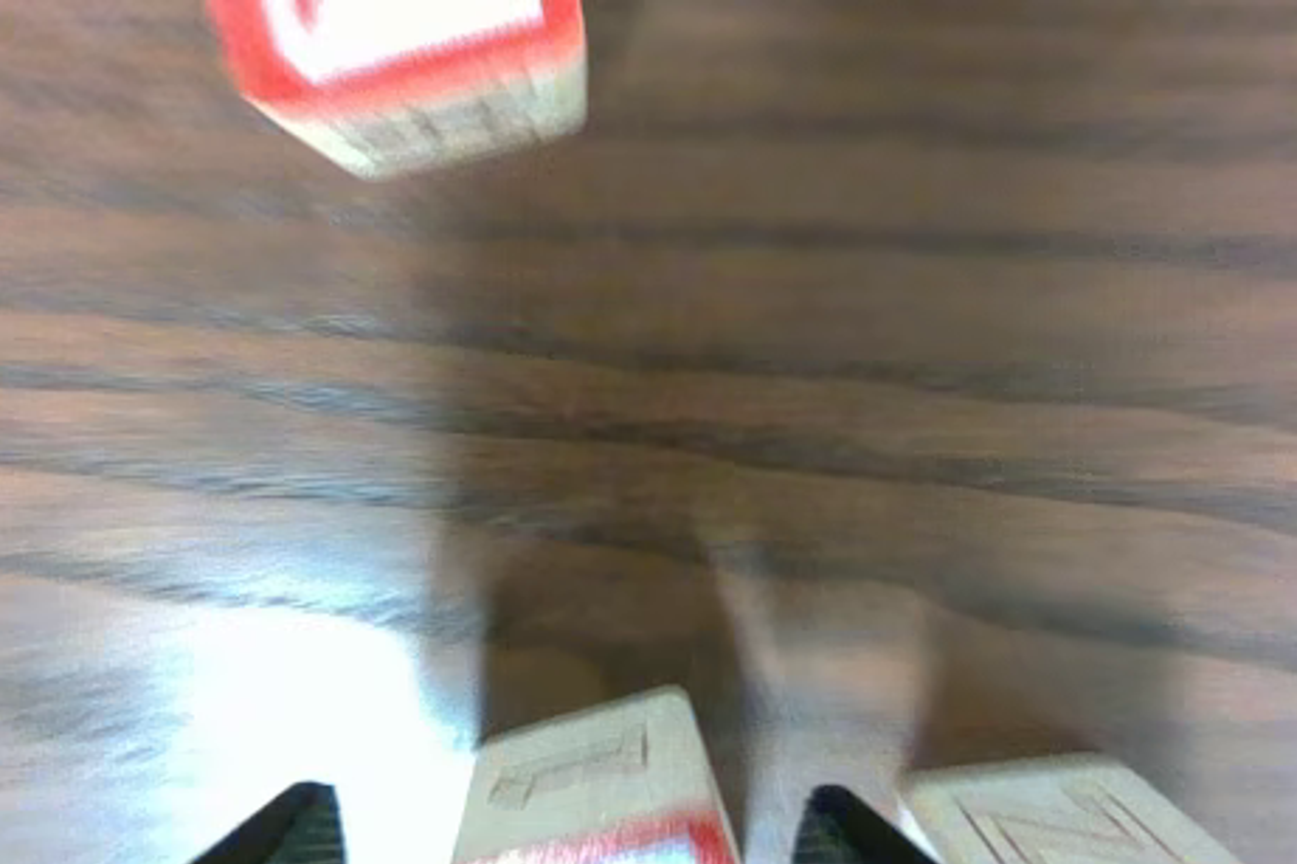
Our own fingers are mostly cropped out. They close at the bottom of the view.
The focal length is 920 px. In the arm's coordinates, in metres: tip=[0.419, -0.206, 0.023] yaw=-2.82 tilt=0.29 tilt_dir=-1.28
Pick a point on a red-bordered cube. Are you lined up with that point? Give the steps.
Red-bordered cube: pixel (597, 845)
Where the gripper would land: (552, 830)
Offset right in the image ≈ 0.004 m
Offset up in the image ≈ 0.001 m
Image right, in the arm's axes = (cos(yaw), sin(yaw)) = (cos(-2.82), sin(-2.82)) = (-0.949, -0.316)
Image up, in the arm's axes = (-sin(yaw), cos(yaw)) = (0.316, -0.949)
Move = offset right × image right + offset up × image up = 0.004 × (-0.949, -0.316) + 0.001 × (0.316, -0.949) = (-0.003, -0.002) m
Target = tip + move = (0.419, -0.206) + (-0.003, -0.002) = (0.416, -0.208) m
Length of the move = √((-0.003)² + (-0.002)²) = 0.004 m
Lined up (within 0.02 m)? 0.004 < 0.02, so yes
